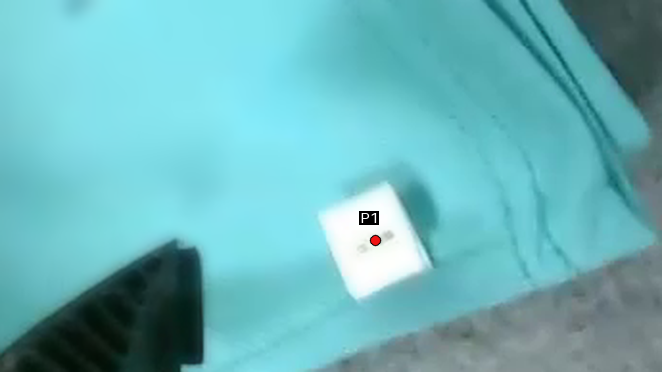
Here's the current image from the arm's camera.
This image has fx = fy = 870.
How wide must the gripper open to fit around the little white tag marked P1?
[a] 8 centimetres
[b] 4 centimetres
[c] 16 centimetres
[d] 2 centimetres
[d] 2 centimetres

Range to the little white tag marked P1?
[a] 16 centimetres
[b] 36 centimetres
[a] 16 centimetres

